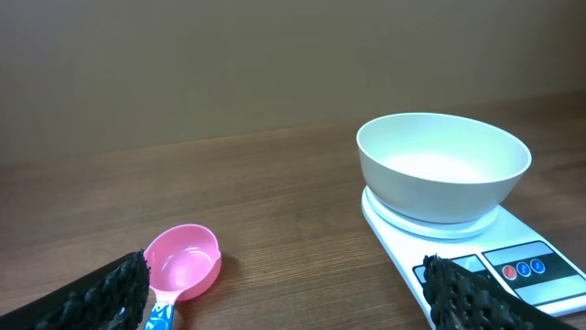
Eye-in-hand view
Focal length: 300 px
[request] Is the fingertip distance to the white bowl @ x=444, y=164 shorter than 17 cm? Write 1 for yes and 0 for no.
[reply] 0
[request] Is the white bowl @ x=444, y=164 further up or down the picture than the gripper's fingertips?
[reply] up
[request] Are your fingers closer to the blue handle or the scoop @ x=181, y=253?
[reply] the blue handle
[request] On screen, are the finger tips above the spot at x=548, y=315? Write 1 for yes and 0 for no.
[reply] 1
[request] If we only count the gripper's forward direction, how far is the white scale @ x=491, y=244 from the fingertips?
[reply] about 15.7 cm
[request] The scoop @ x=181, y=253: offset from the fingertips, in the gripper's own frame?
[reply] left: 11.9 cm; down: 15.1 cm; forward: 17.1 cm
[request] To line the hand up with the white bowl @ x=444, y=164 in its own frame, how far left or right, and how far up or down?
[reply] right: 19.2 cm; down: 9.2 cm
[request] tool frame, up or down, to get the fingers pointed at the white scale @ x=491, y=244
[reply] down
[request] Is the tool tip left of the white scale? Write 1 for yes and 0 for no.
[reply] 1
